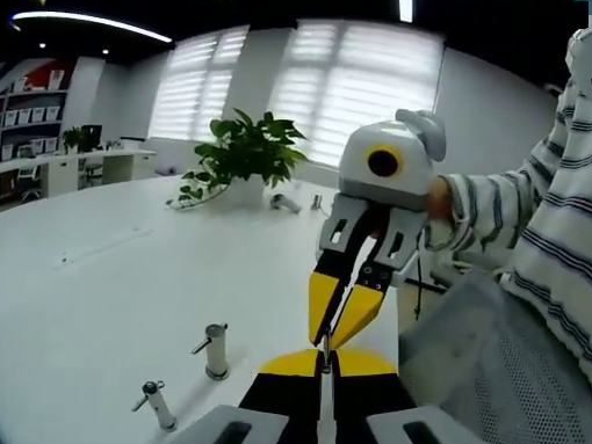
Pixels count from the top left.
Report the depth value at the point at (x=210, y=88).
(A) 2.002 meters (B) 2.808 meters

B

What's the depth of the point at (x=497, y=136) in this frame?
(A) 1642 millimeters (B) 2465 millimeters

A

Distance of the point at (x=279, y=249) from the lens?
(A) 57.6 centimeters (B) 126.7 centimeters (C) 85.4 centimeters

A

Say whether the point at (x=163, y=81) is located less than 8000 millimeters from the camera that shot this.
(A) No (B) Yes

B

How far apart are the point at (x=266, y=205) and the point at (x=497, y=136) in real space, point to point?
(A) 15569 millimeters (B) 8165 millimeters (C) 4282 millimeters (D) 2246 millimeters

D

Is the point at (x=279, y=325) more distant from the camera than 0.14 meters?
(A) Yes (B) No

A

